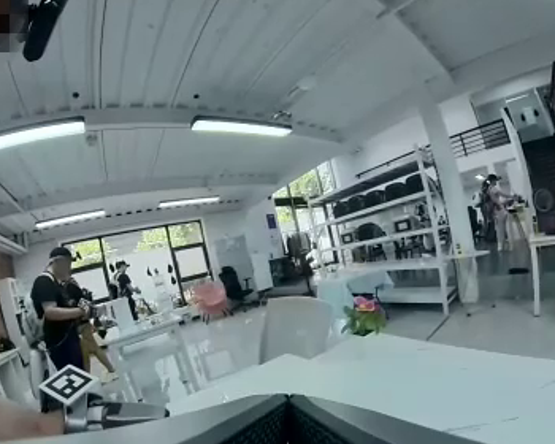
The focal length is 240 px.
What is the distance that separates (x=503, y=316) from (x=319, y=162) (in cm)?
370.1

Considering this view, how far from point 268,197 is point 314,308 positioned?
14.831 feet

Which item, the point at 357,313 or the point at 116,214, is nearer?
the point at 357,313

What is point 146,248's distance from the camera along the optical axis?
179.42 inches

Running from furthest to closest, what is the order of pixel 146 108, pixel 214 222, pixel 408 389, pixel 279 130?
1. pixel 214 222
2. pixel 279 130
3. pixel 146 108
4. pixel 408 389

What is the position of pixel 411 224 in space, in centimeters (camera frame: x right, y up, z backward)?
(169.8, 2.6, -283.6)

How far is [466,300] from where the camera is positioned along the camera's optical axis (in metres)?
2.409

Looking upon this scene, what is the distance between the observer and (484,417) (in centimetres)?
21.9

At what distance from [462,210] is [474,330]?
59.83 inches

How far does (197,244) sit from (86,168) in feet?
8.041

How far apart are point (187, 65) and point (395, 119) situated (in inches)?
109.06

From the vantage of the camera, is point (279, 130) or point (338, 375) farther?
point (279, 130)

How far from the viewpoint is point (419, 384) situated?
366 mm

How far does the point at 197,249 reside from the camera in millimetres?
4788

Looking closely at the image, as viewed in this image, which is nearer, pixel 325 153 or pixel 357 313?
pixel 357 313

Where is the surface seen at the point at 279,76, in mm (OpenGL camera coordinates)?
(12, 1576, -2527)

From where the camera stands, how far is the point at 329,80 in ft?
8.842

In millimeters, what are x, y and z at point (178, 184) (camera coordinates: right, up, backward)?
(-1817, 729, -4388)

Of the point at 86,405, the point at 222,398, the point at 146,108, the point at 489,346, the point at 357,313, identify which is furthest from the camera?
the point at 146,108

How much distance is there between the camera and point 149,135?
292.8 centimetres

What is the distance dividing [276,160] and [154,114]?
8.559 ft

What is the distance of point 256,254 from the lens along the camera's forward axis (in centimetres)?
492.1

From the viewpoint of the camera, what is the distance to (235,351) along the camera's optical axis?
9.412 ft
